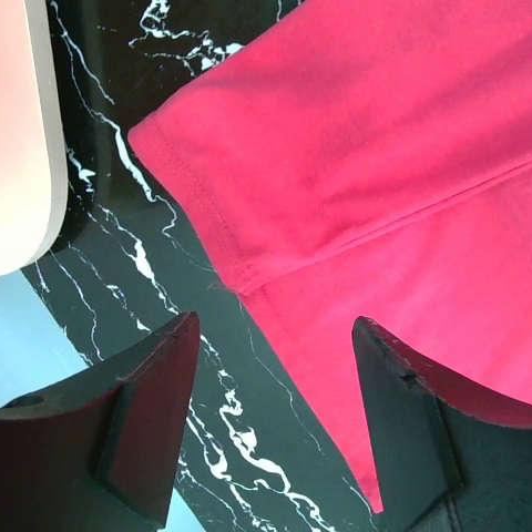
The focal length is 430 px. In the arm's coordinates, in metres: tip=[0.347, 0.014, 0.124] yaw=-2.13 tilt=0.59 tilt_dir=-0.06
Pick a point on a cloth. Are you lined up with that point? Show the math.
Cloth: pixel (413, 165)
Where the gripper would land: (336, 239)
Offset right in the image: about 0.038 m
Offset up in the image: about 0.044 m
Image right, in the arm's axes = (cos(yaw), sin(yaw)) = (cos(-2.13), sin(-2.13)) = (-0.531, -0.848)
Image up, in the arm's axes = (-sin(yaw), cos(yaw)) = (0.848, -0.531)
Move = offset right * image right + offset up * image up = 0.038 * (-0.531, -0.848) + 0.044 * (0.848, -0.531) = (0.017, -0.056) m
Target = tip + move = (0.347, 0.014) + (0.017, -0.056) = (0.364, -0.042) m
Distance to move = sqrt(0.017^2 + (-0.056)^2) = 0.059 m
Lined up (within 0.02 m)? 0.059 >= 0.02, so no
